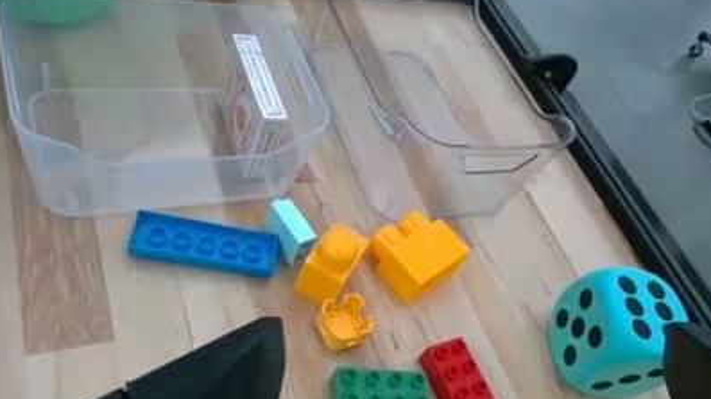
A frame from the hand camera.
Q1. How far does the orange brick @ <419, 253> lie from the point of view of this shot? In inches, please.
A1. 17.8

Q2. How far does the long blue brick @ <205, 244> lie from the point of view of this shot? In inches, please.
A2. 16.6

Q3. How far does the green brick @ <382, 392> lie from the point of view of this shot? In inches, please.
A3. 14.9

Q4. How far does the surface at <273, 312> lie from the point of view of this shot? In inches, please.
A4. 16.4

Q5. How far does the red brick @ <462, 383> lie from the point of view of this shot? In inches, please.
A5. 15.7

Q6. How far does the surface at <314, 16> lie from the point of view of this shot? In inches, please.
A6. 26.2

